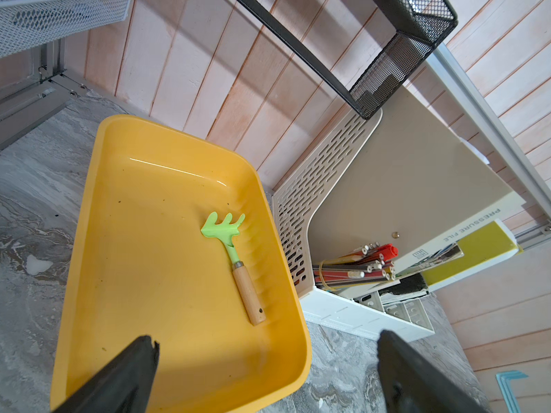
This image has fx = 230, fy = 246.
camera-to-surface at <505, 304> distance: 689 millimeters
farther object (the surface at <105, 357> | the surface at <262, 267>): the surface at <262, 267>
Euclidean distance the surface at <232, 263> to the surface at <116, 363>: 287 millimeters
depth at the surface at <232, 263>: 356 millimeters
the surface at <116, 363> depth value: 72 millimeters
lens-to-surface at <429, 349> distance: 581 millimeters
